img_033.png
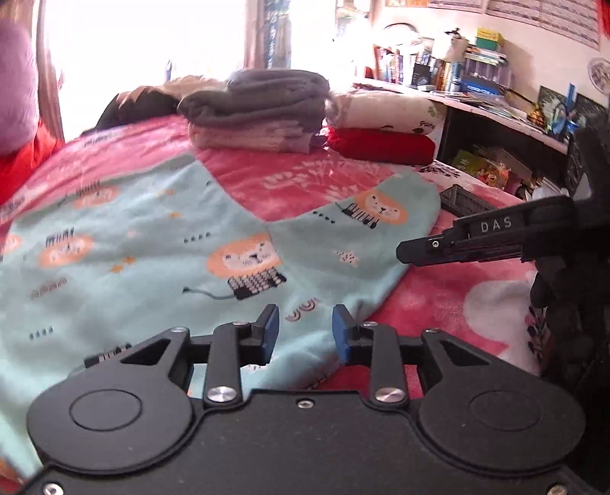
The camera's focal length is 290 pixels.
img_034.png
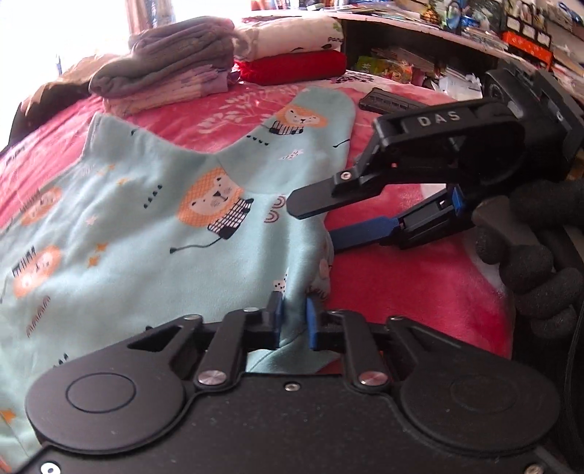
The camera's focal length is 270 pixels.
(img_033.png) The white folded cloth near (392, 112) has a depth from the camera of 430 millimeters.
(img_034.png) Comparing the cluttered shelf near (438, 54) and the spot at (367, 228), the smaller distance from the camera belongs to the spot at (367, 228).
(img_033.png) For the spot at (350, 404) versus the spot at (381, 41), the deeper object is the spot at (381, 41).
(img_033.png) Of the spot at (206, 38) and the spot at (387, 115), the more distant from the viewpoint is the spot at (206, 38).
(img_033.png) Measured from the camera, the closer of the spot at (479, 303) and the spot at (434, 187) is the spot at (479, 303).
